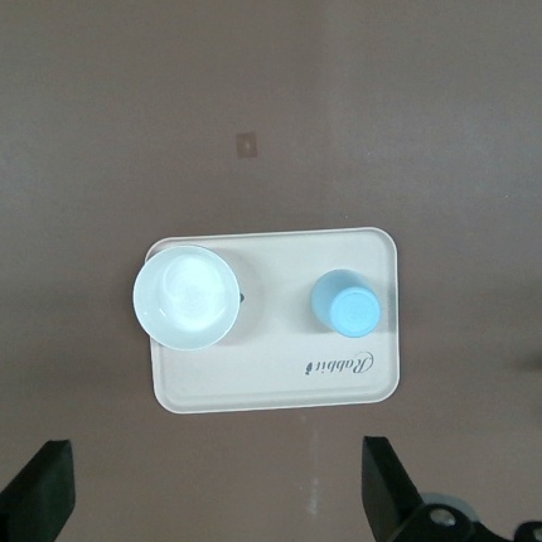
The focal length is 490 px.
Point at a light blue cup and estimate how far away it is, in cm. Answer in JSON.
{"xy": [345, 306], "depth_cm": 49.9}
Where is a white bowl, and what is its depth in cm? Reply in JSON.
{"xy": [187, 298], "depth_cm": 58.1}
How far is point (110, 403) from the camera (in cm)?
61.1
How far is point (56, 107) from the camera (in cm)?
57.5
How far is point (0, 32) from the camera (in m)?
0.566
